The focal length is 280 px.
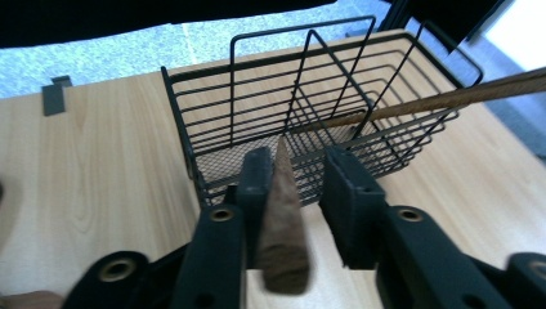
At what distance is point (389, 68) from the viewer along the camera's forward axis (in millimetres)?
410

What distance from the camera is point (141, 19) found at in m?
1.055

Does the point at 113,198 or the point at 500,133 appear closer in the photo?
the point at 113,198

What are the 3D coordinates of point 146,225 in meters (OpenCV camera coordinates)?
(-0.114, 0.065, 0.253)

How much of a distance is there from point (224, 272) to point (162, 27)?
151.0cm

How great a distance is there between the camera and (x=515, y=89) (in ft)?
0.556

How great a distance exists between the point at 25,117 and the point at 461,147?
1.646 ft

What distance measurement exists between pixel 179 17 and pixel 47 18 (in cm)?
43.3

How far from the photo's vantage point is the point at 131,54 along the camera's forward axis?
1.225 metres

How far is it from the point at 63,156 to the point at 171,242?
0.480 ft

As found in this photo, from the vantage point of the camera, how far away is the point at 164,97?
33.4 cm

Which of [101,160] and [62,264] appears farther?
[101,160]

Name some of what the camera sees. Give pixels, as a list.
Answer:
- black wire basket (271, 102)

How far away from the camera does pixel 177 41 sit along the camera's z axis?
129.4 cm

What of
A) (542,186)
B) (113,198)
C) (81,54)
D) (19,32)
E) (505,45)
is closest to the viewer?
(113,198)

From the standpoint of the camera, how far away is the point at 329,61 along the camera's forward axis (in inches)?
15.65

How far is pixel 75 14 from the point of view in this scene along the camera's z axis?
95.0 cm

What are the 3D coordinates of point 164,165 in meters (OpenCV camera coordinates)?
(-0.111, 0.011, 0.287)
